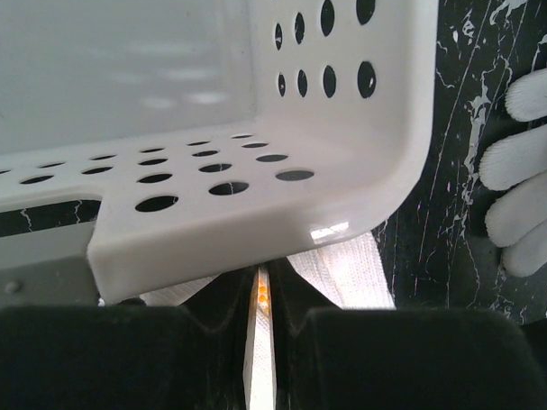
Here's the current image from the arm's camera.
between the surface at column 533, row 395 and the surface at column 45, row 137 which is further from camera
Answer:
The surface at column 45, row 137.
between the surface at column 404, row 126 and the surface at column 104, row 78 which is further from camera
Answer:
The surface at column 104, row 78.
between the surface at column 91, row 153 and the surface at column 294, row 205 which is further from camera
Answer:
The surface at column 91, row 153.
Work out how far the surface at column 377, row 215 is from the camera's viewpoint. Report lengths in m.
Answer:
About 0.069 m.
